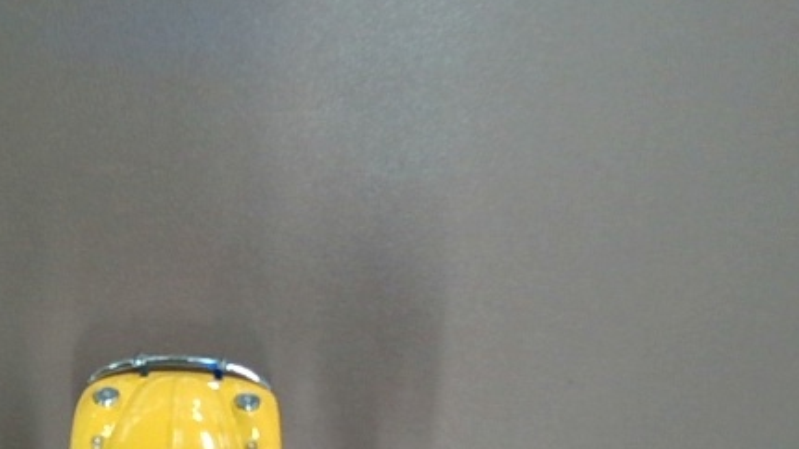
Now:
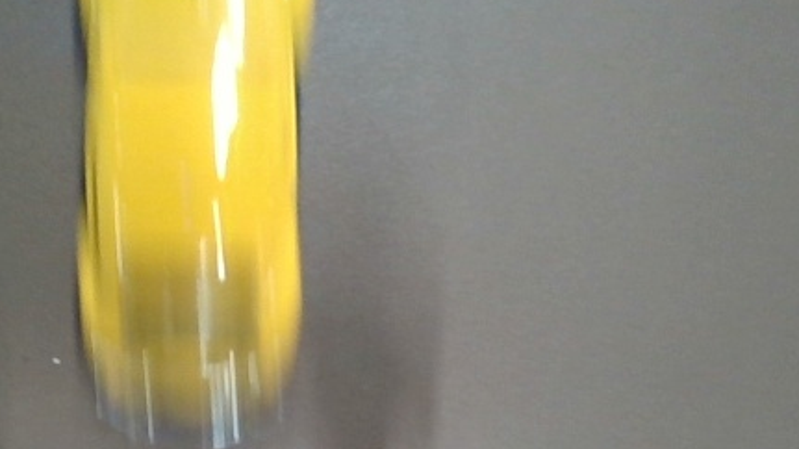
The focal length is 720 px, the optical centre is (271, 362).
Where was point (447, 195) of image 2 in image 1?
out of view
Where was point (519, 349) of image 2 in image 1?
out of view
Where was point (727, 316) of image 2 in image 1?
out of view
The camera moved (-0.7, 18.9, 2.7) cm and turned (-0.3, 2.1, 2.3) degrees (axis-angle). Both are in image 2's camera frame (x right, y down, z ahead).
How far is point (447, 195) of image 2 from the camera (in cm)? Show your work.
In image 1: out of view, so can't triangulate
Estimated depth ≈ 16.6 cm
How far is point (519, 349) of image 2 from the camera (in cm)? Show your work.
In image 1: out of view, so can't triangulate
Estimated depth ≈ 17.2 cm
